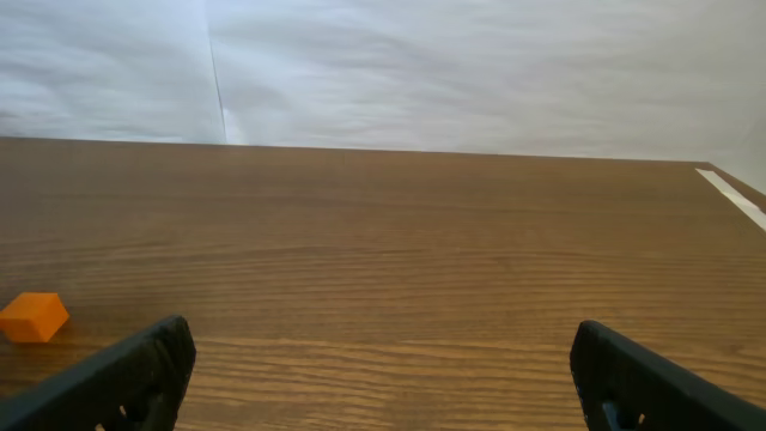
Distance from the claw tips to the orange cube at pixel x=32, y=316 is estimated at thirteen inches.
